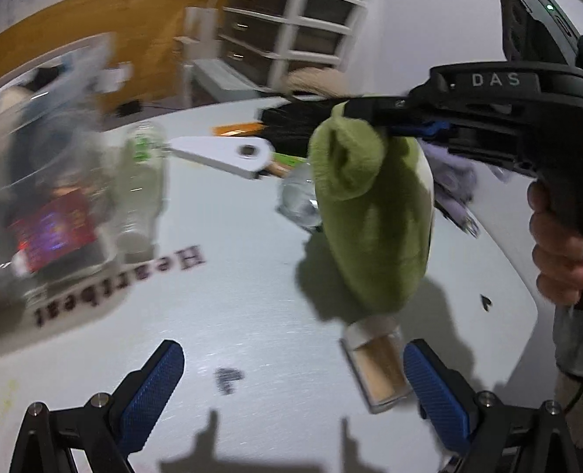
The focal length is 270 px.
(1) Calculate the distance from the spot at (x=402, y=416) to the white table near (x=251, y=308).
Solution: 19.1 centimetres
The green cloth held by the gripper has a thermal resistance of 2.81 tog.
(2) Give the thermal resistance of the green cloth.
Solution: 2.81 tog
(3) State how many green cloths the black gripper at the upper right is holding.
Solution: It is holding one green cloth.
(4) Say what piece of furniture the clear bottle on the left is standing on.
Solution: The clear bottle is on the white table.
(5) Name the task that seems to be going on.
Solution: Lifting or moving a green cloth
